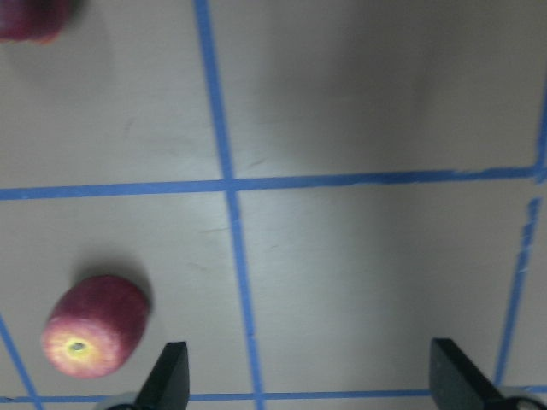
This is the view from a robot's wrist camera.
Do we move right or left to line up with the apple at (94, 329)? left
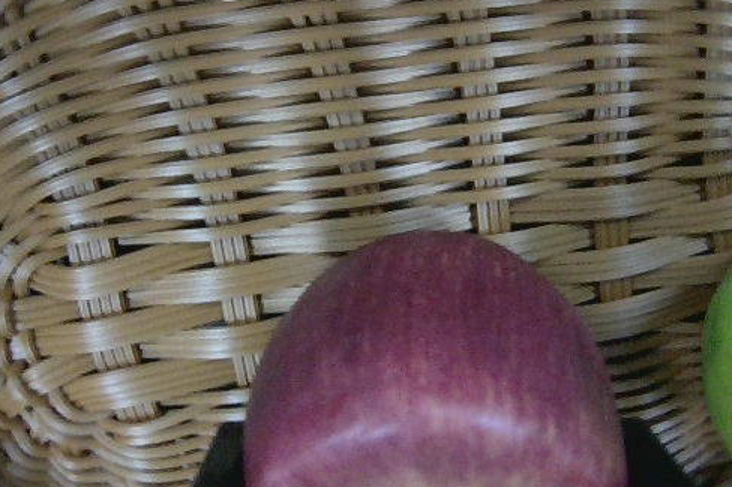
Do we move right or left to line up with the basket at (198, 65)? left
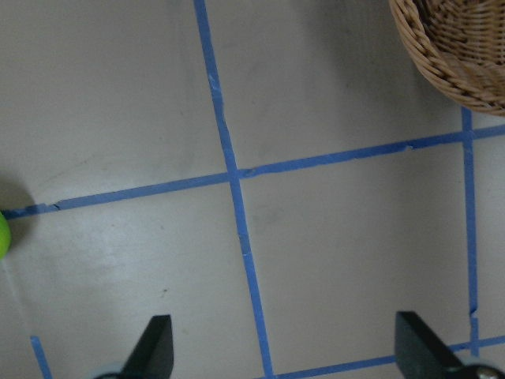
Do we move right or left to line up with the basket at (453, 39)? right
